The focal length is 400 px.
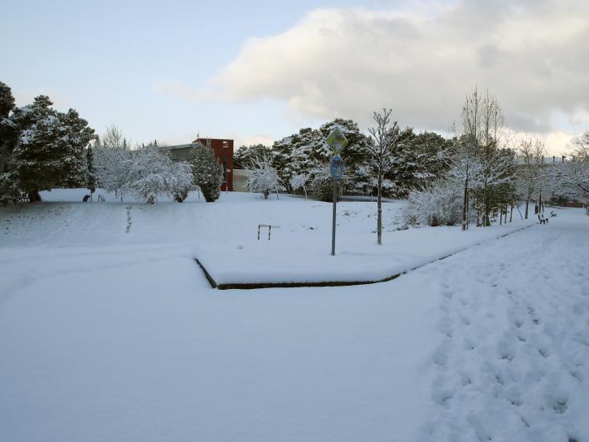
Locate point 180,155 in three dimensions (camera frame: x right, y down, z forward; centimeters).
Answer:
(-1584, -910, 5744)

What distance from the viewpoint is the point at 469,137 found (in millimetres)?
23686

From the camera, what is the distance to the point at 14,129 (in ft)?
112

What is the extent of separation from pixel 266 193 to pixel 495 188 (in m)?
24.3

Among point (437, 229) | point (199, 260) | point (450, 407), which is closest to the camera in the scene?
point (450, 407)

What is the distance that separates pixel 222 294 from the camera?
267 inches

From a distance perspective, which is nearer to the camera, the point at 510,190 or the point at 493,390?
the point at 493,390

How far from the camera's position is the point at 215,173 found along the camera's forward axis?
40.2m

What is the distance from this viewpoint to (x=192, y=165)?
38.2 meters

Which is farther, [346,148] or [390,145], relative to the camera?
[346,148]

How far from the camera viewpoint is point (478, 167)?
2152 cm

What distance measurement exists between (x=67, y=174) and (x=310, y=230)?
20581 millimetres

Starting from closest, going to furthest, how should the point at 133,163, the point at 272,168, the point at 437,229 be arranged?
the point at 437,229 → the point at 133,163 → the point at 272,168

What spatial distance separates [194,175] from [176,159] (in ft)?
61.0

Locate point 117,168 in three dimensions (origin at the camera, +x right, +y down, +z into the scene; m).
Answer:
(-15.66, -4.64, 37.00)

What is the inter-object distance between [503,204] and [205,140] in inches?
1876

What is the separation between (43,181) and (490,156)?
32954 mm

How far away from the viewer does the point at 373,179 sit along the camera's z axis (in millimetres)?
45277

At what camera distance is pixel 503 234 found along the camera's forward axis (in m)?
19.3

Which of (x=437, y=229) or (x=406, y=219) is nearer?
(x=437, y=229)

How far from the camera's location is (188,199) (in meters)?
42.1

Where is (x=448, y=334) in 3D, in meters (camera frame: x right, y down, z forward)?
(1.95, 1.43, 4.98)

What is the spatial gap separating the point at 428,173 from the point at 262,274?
3951 centimetres
